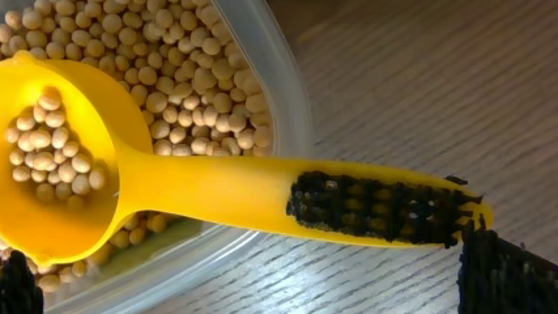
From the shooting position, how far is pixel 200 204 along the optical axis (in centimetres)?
11.9

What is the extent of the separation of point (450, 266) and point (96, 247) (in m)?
0.152

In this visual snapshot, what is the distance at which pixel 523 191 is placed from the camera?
0.189 m

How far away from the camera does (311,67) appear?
180mm

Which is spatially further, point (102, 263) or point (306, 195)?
point (102, 263)

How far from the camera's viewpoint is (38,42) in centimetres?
14.0

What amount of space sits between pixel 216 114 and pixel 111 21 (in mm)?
49

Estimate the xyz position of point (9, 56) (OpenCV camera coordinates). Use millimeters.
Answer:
(-96, -36, 140)

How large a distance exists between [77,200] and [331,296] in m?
0.125

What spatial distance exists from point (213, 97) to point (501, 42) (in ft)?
0.383

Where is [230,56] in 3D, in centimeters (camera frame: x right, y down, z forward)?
(-1.6, -3.2, 13.5)

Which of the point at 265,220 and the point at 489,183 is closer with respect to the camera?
the point at 265,220

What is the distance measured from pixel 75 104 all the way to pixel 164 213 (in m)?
0.050

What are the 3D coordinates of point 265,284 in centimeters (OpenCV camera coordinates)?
(-0.7, 6.1, 20.9)

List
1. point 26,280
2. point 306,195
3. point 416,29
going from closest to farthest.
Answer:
point 26,280, point 306,195, point 416,29

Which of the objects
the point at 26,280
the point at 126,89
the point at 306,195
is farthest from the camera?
the point at 126,89

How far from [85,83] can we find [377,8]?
11.6 cm

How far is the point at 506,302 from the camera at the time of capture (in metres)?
0.085

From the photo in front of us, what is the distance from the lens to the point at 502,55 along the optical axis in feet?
0.574

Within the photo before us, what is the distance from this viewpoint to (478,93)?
179mm

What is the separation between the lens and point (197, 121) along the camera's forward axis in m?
0.143

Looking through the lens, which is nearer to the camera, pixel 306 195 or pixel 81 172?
pixel 306 195

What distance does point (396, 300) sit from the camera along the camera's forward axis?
0.207 m
